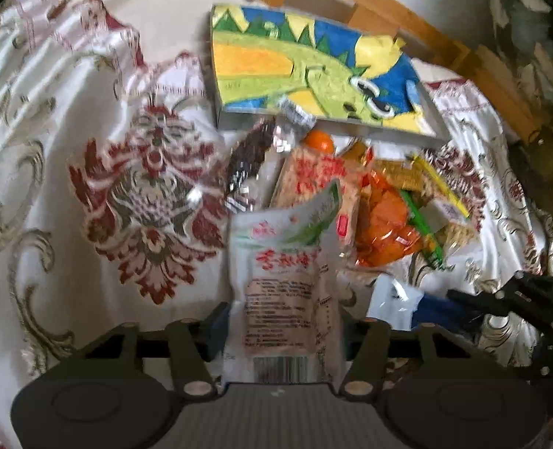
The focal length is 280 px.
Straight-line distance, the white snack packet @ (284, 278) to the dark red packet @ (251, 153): 11.9 cm.
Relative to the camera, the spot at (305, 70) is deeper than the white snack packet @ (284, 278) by 19.6 cm.
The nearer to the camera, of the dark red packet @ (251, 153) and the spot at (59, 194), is the spot at (59, 194).
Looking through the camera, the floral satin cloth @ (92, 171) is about 17.9 cm away.
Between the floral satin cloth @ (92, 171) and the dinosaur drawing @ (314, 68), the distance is 32.3 cm.
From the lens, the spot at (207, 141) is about 23.6 cm away.
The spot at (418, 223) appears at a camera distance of 24.6 cm.
